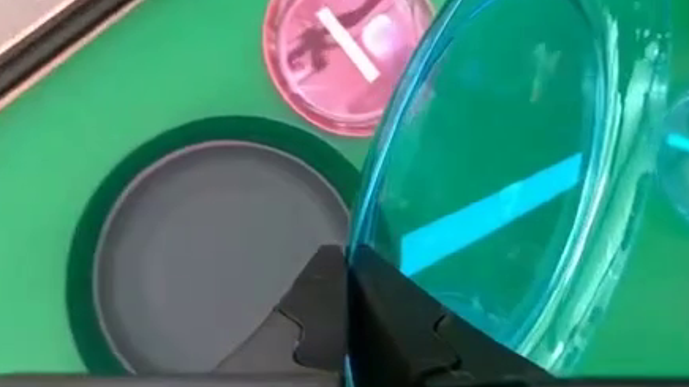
Query: What's the camera depth reading for the surface at (680,40), in centimeters? Roughly is fine. Write numbers in words.
Result: Fifty-five centimetres
Query: what is distance of the surface at (252,209) to the camera
Report lengths in centimeters. Roughly is fine. Write numbers in words.
Result: Thirty-eight centimetres
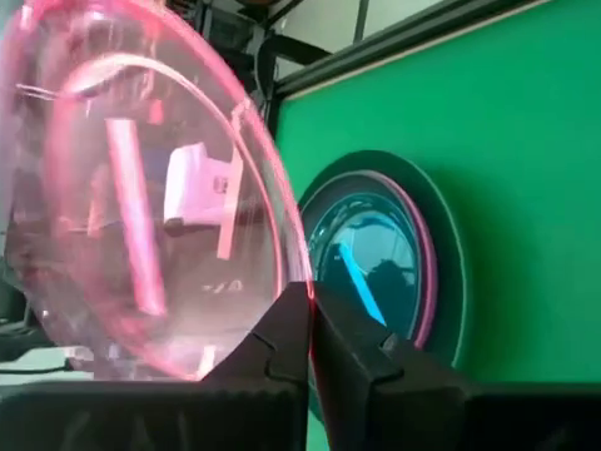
Query: What's the camera depth reading for the surface at (421,246), in centimeters? Roughly is fine. Write numbers in words.
Result: Thirty centimetres
Query: what is distance of the surface at (169,248) to the camera
Report lengths in centimeters. Roughly is fine. Write numbers in words.
Result: Fourteen centimetres
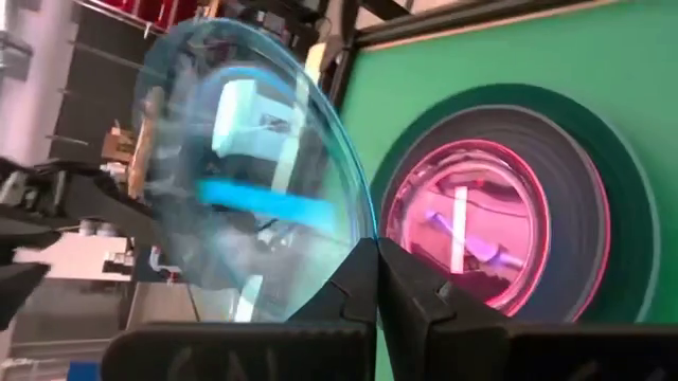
Query: What's the camera depth reading for the surface at (476,205), in centimeters? Roughly is fine. Write numbers in words.
Result: Twenty-nine centimetres
Query: what is distance of the surface at (422,57) to the camera
Report lengths in centimeters. Roughly is fine. Write numbers in words.
Result: Forty-one centimetres
